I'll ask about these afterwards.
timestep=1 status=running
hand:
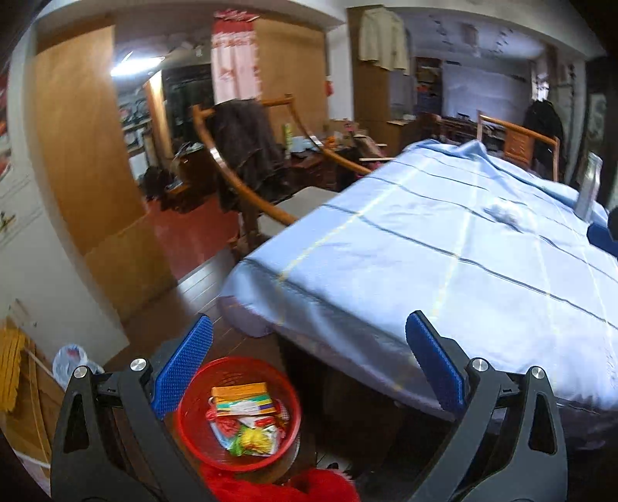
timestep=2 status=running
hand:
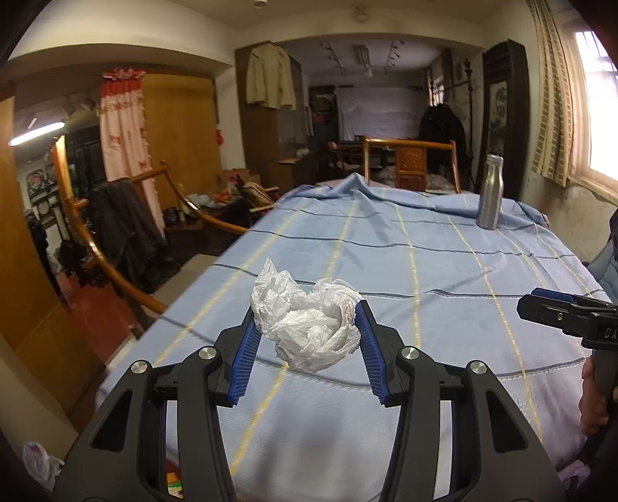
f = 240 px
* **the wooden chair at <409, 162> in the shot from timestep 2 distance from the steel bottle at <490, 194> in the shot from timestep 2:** 0.778m
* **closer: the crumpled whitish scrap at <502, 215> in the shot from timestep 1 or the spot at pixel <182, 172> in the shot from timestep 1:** The crumpled whitish scrap at <502, 215> in the shot from timestep 1
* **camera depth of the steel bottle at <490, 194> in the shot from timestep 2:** 0.506m
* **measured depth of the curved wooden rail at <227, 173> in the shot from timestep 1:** 0.713m
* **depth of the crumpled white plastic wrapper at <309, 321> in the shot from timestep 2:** 0.099m
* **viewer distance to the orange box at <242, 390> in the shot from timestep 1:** 0.375m
